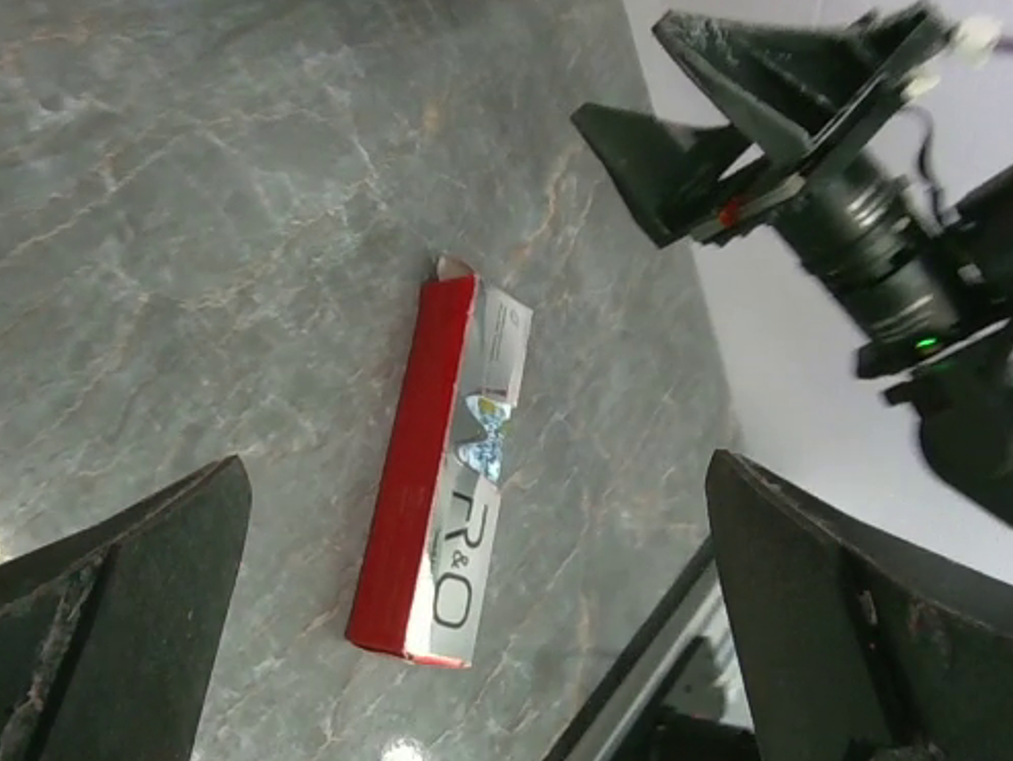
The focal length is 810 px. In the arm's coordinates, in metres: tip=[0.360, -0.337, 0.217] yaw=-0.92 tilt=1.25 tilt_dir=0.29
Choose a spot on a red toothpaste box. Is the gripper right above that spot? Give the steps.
Red toothpaste box: at (417, 610)
Spot straight below the gripper: (68, 513)
Gap right in the picture ~ 0.138 m
Gap up in the picture ~ -0.040 m
Picture right, in the arm's axes = (cos(yaw), sin(yaw)) = (cos(-0.92), sin(-0.92)) = (0.606, -0.796)
Picture up, in the arm's axes = (-sin(yaw), cos(yaw)) = (0.796, 0.606)
Move = gap right * picture right + gap up * picture up = 0.138 * (0.606, -0.796) + (-0.040) * (0.796, 0.606) = (0.052, -0.134) m
New position = tip + move = (0.360, -0.337) + (0.052, -0.134) = (0.412, -0.471) m
Length of the move = sqrt(0.052**2 + (-0.134)**2) = 0.144 m
Lined up (within 0.02 m)? 0.144 >= 0.02, so no
